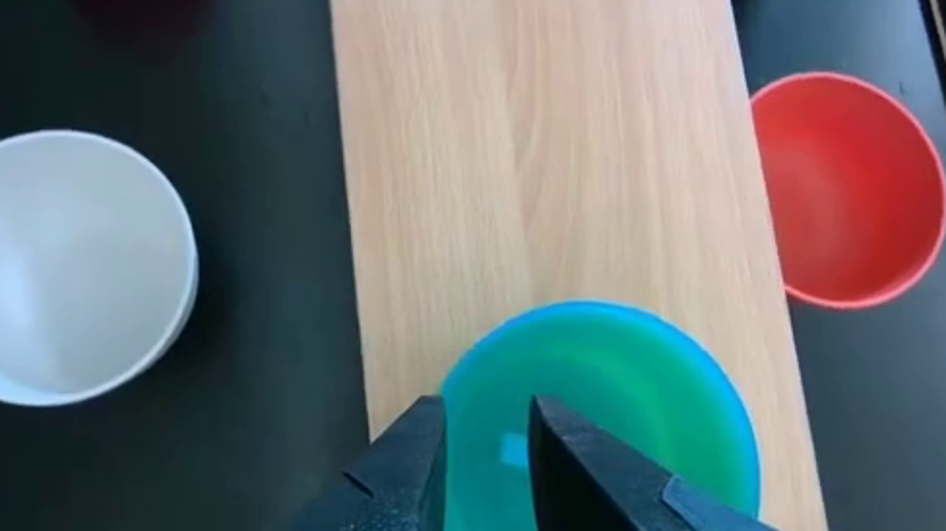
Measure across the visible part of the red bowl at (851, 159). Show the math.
Physical size: about 14.9 cm
Edge pixels: (835, 75), (878, 303)
Apparent size = sqrt((878 - 835)^2 + (303 - 75)^2) = 232 px
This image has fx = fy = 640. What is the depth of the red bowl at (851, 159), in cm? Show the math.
Distance from the camera = focal length * physical size / apparent size = 640 * 14.9 / 232 = 41.1 cm
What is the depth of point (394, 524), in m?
0.07
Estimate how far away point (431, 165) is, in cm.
28.3
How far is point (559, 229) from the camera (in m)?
0.28
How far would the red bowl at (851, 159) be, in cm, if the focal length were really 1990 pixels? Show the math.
Distance from the camera = focal length * physical size / apparent size = 1990 * 14.9 / 232 = 127.8 cm
